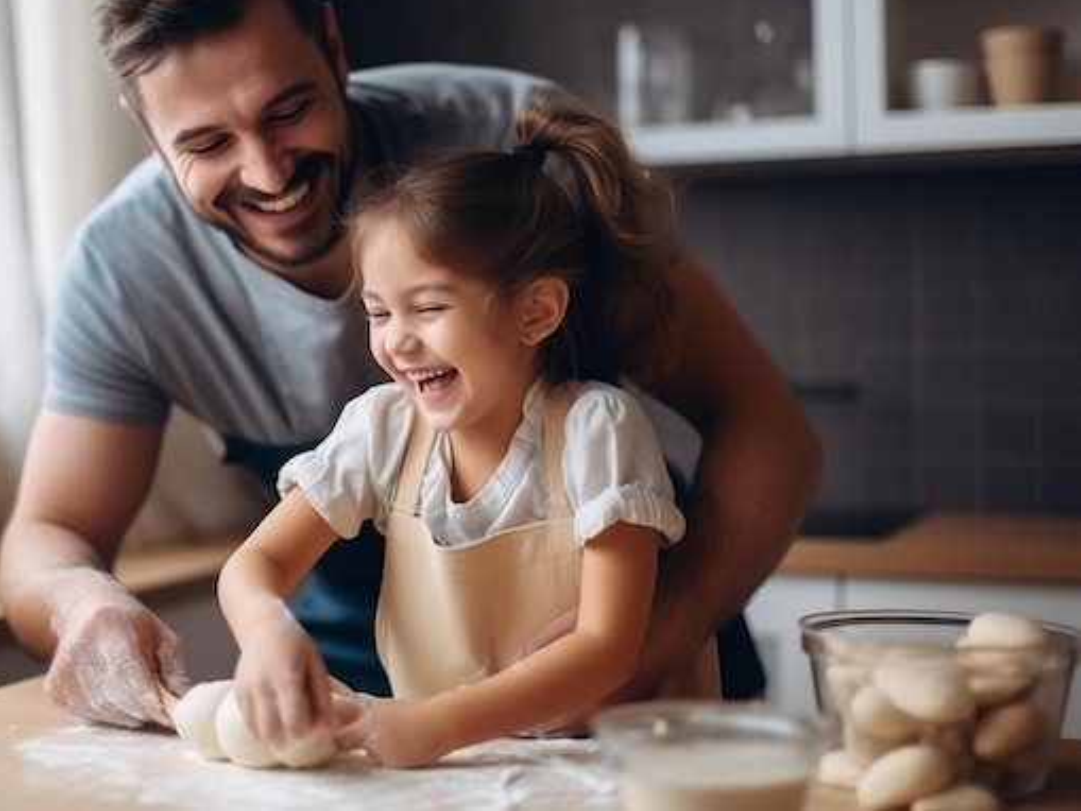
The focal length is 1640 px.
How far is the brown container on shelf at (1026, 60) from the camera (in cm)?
239.5
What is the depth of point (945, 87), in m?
2.438
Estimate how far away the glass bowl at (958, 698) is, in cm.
92.7
